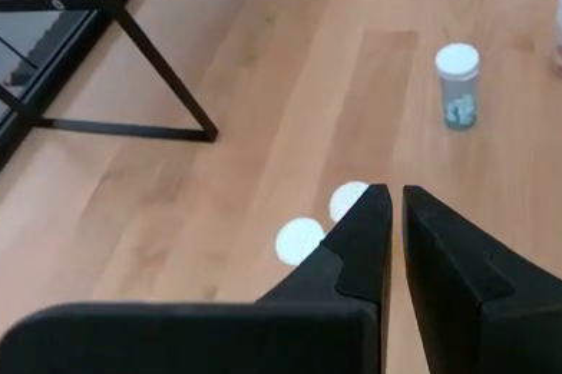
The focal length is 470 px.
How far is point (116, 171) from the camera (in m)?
0.378
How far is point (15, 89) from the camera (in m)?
0.438
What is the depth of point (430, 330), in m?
0.079
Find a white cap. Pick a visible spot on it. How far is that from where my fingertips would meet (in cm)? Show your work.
Where the fingertips would meet: at (391, 208), depth ≈ 11.0 cm
White cap: at (458, 56), depth ≈ 28.6 cm
Forward = object depth − fingertip depth = 28.6 − 11.0 = 17.6 cm
Right of the fingertips ≈ 5.7 cm
Down from the fingertips ≈ -6.3 cm
Distance = √(forward² + right² + down²) = √(17.6² + 5.7² + (-6.3)²) = 19.5 cm
